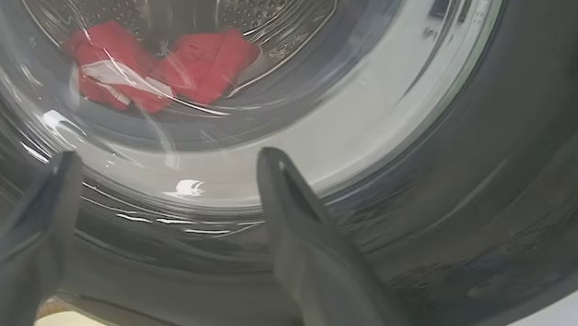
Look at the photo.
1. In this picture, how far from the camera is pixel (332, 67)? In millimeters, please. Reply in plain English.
Approximately 362 mm.
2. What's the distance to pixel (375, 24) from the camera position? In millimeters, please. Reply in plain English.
Somewhere near 343 mm.
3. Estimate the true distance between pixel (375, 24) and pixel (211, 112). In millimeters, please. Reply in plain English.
147 mm
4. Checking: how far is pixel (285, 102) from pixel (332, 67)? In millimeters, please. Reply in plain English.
Estimated: 46 mm.
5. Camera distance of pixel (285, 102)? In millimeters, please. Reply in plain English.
Its depth is about 377 mm.
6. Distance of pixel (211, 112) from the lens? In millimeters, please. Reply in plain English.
Estimated at 387 mm.
